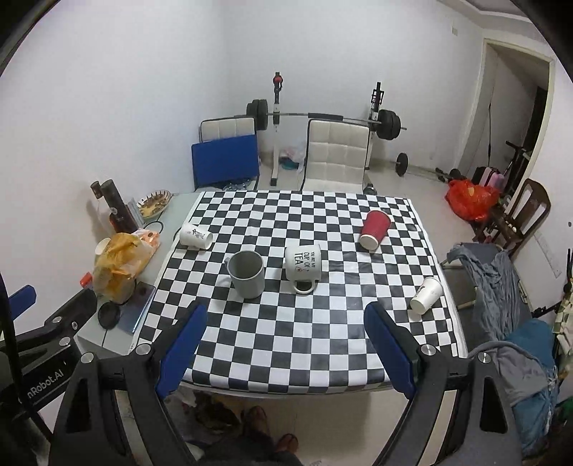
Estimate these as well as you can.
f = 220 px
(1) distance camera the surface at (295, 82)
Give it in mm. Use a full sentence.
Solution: In this image, the depth of the surface at (295, 82) is roughly 1872 millimetres.
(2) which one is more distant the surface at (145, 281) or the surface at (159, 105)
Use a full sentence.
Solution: Of the surface at (145, 281) and the surface at (159, 105), the more distant from the viewpoint is the surface at (159, 105).
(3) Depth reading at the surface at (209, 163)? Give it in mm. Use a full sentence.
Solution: The depth at the surface at (209, 163) is 1371 millimetres.
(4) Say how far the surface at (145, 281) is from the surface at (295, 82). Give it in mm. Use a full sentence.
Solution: The 3D distance between the surface at (145, 281) and the surface at (295, 82) comes to 2285 millimetres.
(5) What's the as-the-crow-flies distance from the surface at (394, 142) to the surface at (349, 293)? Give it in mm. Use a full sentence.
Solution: distance from the surface at (394, 142) to the surface at (349, 293) is roughly 2524 millimetres
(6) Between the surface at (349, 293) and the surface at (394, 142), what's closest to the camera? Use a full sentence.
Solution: Depth-wise, of the surface at (349, 293) and the surface at (394, 142), the nearer is the surface at (349, 293).
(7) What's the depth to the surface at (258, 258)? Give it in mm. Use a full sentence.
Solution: Along the camera's viewing axis, the surface at (258, 258) is 525 millimetres out.
